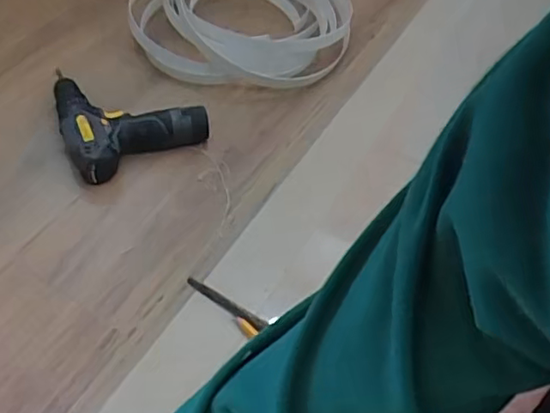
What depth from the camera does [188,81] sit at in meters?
0.893

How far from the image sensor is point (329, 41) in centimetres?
90.4

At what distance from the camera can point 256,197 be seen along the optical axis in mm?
776

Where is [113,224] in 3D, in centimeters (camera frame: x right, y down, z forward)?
(-19.6, 2.2, 71.8)

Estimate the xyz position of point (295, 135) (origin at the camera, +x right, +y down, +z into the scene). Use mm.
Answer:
(29, -103, 860)

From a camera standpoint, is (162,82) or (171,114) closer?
(171,114)

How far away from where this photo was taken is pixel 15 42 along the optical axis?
86.0cm

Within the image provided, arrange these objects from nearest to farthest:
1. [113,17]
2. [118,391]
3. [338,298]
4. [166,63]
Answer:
1. [338,298]
2. [118,391]
3. [166,63]
4. [113,17]

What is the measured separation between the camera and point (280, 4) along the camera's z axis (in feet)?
3.384

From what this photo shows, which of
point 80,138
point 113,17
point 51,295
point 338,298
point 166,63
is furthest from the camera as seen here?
point 113,17

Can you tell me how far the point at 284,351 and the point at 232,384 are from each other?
0.112 ft

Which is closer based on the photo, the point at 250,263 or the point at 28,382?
the point at 28,382

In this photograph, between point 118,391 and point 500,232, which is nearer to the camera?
point 500,232

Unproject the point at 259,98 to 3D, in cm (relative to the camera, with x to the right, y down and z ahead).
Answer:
(-2.3, -16.1, 88.2)

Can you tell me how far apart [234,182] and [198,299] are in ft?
0.590

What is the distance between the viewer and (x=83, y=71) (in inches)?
33.87

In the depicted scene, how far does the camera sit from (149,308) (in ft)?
2.137

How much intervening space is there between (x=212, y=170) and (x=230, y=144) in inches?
1.98

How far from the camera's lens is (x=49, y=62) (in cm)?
83.6

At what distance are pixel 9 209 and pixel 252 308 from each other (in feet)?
1.025

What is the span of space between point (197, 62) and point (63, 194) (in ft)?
0.986

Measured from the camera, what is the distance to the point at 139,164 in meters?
0.781

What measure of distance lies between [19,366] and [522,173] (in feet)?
1.828
